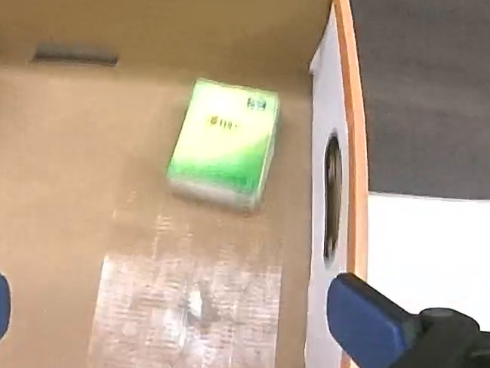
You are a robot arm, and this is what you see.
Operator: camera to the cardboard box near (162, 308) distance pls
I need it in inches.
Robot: about 10.6 in
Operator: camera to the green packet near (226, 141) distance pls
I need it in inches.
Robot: about 11.6 in
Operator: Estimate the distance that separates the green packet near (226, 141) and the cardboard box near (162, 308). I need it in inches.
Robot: about 3.7 in
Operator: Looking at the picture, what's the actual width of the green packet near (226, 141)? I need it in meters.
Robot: about 0.049 m
